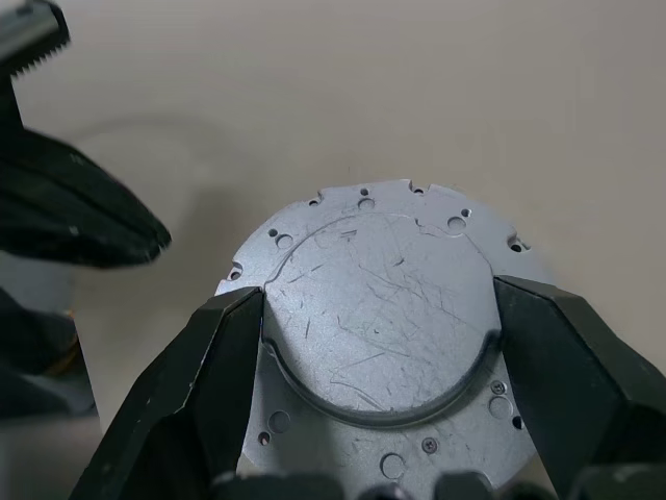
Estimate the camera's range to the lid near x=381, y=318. Roughly 9.5 cm.
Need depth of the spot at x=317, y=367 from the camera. I'd say 9.2 cm.
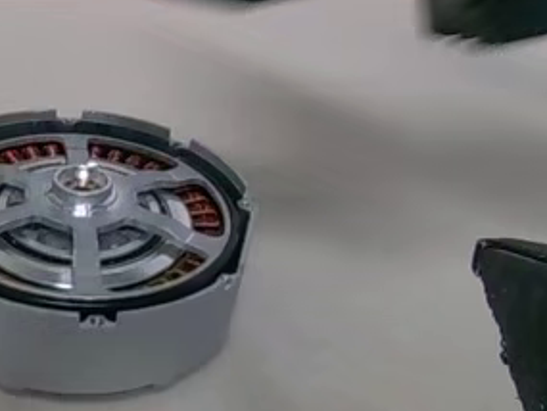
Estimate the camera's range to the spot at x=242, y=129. Roughly 26.4 cm.
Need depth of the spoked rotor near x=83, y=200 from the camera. I'd say 16.3 cm.
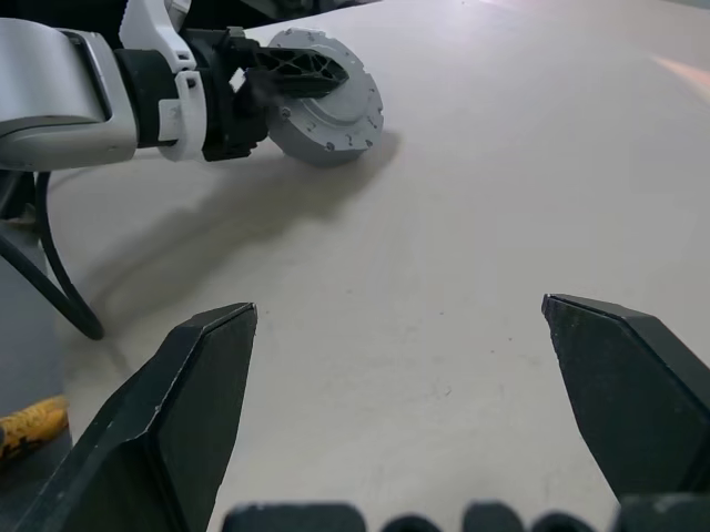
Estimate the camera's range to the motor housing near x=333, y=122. Roughly 26.6 cm.
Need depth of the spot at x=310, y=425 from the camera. I'd say 17.9 cm.
